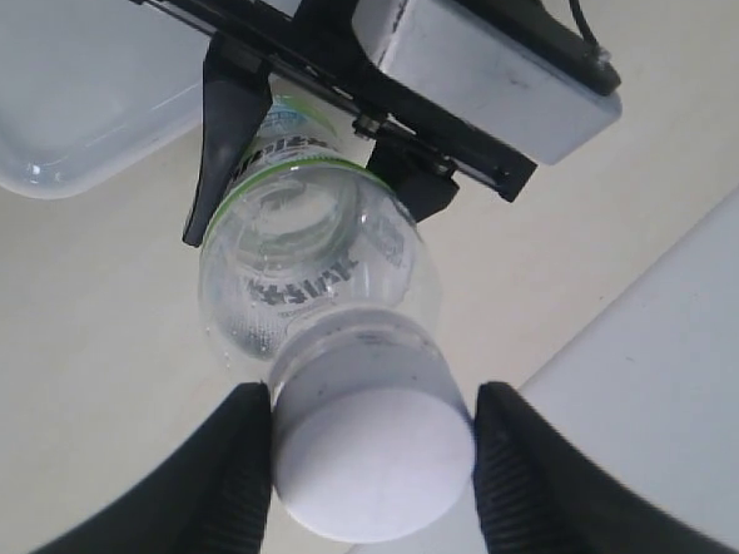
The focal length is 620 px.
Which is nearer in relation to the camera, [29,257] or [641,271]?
[29,257]

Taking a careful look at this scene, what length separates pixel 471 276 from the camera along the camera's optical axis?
0.436 metres

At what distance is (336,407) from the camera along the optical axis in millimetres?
99

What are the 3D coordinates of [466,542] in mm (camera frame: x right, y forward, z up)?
(11, 69, -29)

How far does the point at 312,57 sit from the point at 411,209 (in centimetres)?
6.7

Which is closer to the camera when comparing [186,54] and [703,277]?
[186,54]

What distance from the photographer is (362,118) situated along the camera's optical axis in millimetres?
213

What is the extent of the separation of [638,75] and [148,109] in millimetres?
324

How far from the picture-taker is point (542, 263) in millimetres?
459

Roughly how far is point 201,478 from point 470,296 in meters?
0.376

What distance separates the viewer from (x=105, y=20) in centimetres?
27.4

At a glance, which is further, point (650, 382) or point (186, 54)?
point (650, 382)

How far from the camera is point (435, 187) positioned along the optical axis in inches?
9.16

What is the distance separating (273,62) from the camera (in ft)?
0.688

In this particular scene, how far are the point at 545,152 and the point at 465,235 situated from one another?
252 millimetres

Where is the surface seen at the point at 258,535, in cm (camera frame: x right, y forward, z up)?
(-1.2, 7.0, -2.9)

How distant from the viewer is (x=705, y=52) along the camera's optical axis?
444 millimetres
